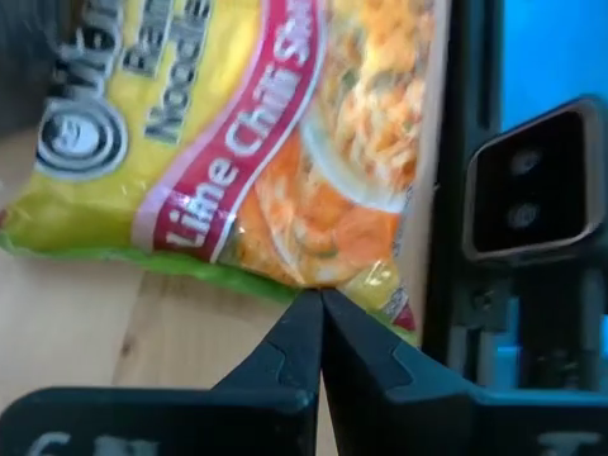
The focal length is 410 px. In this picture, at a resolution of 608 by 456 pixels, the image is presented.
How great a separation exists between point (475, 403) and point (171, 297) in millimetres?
100

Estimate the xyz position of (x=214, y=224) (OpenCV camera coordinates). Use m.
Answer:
(-0.025, -0.001, 0.112)

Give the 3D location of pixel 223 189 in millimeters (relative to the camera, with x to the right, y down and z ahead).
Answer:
(-23, -11, 115)

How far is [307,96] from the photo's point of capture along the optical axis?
0.422 feet

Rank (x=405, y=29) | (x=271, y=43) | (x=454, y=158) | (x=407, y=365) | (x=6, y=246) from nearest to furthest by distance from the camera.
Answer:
1. (x=407, y=365)
2. (x=6, y=246)
3. (x=271, y=43)
4. (x=405, y=29)
5. (x=454, y=158)

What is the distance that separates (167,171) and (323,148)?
4.8 cm

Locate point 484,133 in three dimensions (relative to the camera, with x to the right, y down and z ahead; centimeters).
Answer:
(7.5, -3.9, 17.5)

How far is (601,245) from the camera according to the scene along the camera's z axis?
109 millimetres

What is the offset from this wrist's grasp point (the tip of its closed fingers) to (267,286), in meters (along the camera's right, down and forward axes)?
(-0.014, -0.003, 0.012)

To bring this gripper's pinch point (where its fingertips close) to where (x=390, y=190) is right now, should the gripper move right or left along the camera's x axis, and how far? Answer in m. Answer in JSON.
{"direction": "right", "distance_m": 0.025}

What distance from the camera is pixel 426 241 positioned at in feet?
0.541

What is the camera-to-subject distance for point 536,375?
0.127 metres

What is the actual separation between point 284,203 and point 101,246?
0.052 meters

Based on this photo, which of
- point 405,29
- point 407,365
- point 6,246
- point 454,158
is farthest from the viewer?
point 454,158

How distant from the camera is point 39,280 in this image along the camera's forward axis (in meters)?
0.109

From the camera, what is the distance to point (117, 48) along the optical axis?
0.353ft

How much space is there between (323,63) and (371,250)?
0.061m

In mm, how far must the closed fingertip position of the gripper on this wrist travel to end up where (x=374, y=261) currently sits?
27

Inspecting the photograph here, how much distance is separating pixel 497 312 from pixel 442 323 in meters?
0.019

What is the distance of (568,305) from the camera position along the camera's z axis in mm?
123

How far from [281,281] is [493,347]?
0.278ft

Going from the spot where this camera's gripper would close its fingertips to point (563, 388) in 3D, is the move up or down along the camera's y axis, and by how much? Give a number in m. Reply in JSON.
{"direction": "down", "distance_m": 0.025}

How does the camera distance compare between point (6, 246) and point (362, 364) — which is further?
point (6, 246)

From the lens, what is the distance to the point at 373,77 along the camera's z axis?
0.139m

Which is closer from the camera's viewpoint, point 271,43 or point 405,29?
point 271,43

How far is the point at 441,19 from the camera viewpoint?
0.194 metres
